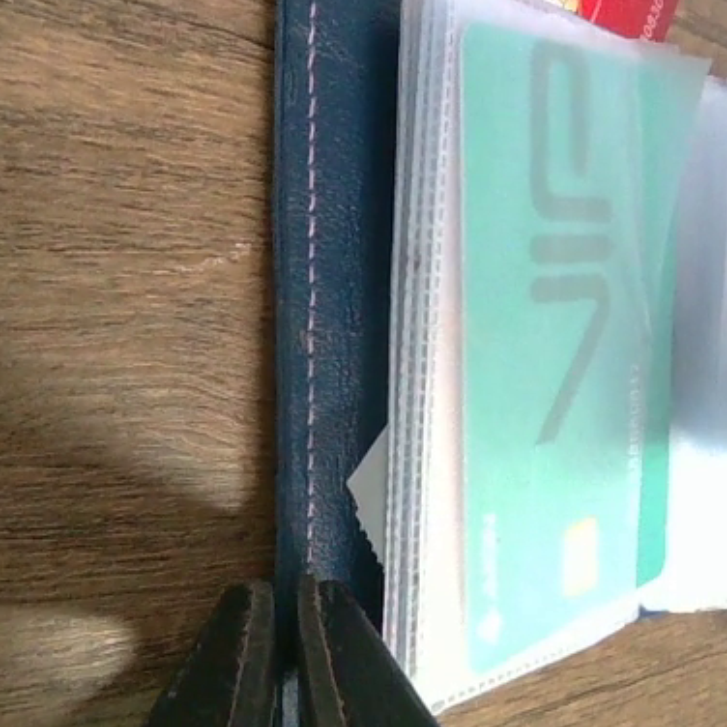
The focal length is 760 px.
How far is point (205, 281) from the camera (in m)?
0.092
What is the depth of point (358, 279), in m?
0.099
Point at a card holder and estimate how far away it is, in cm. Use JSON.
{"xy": [337, 43], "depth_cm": 9.6}
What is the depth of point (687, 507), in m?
0.133
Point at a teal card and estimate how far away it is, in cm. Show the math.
Position in the image: (577, 132)
Edges: (583, 49), (583, 615)
Apparent size = 615 - 49 = 566 px
Actual size: about 8.3 cm
Distance = focal length * actual size / apparent size = 760 * 8.3 / 566 = 11.1 cm
